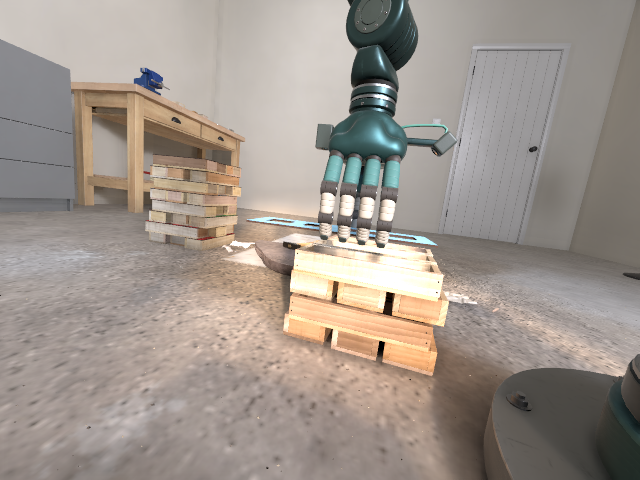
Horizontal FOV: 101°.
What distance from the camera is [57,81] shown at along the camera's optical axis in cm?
150.8

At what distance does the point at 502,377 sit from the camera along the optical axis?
1.470ft

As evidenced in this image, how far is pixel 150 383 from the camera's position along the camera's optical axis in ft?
1.14

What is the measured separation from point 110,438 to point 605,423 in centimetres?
50.3

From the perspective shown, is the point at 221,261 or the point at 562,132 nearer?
the point at 221,261

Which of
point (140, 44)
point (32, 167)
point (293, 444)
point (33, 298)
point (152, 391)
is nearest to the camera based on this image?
point (293, 444)

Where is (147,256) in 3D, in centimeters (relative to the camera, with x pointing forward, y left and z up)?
(90.6, 59.7, -5.7)

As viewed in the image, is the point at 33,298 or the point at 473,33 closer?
the point at 33,298

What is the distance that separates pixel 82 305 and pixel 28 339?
0.13 metres

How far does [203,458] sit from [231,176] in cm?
110.6

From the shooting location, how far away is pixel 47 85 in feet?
4.82

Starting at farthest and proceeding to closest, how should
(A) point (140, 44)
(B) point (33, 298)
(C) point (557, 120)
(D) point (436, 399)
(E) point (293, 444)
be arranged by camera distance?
(C) point (557, 120) > (A) point (140, 44) > (B) point (33, 298) > (D) point (436, 399) > (E) point (293, 444)

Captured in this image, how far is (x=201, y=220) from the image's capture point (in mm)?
1064

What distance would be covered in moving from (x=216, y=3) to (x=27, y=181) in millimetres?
3216

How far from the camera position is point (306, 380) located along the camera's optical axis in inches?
15.22

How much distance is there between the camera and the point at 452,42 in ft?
9.27

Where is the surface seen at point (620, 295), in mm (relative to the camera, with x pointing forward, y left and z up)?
(1116, -1281, -237)

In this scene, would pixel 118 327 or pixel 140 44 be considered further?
pixel 140 44

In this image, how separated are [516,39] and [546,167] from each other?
135.6 cm

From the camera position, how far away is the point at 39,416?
0.933 ft

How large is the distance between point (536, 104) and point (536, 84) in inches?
7.80

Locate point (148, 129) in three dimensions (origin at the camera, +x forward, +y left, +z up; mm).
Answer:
(2351, 1540, 992)

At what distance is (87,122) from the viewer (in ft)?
6.46
